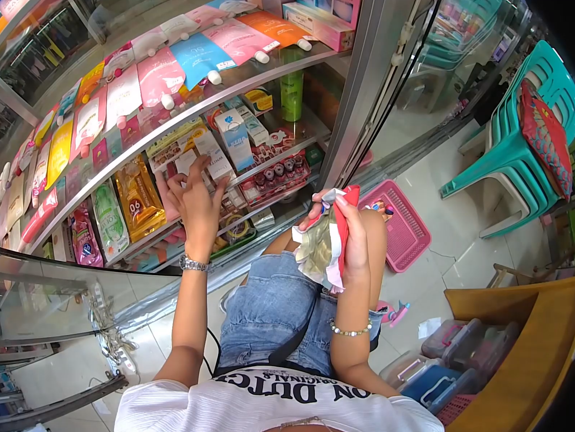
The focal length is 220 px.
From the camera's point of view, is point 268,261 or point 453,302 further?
point 453,302

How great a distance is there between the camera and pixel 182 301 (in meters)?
0.32

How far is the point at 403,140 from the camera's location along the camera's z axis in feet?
2.77

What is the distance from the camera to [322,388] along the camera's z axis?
21.6cm

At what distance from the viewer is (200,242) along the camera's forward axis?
0.32m

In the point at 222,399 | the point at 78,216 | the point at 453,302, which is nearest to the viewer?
the point at 222,399

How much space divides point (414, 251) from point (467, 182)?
36.5 cm

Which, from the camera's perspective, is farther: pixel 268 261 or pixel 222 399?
pixel 268 261

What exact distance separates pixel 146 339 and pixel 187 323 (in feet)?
2.28

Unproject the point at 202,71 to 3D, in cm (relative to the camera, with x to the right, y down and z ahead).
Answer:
(-9.3, -16.9, 20.4)

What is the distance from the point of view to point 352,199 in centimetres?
26.9

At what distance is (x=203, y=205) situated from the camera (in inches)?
12.25

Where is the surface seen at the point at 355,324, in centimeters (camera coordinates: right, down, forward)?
(10.9, 16.8, 30.8)

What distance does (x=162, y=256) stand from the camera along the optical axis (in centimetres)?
53.8

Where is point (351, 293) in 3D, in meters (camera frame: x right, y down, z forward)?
(0.095, 0.111, 0.300)

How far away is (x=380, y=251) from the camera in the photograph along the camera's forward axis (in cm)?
37.5

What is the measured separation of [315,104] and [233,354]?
1.825 feet

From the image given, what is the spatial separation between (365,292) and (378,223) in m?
0.14

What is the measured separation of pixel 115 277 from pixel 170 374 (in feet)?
2.69

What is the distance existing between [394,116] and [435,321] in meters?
0.87

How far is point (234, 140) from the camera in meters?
0.31

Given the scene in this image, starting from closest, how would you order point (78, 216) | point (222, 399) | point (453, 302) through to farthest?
point (222, 399) → point (78, 216) → point (453, 302)

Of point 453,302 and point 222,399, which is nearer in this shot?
point 222,399
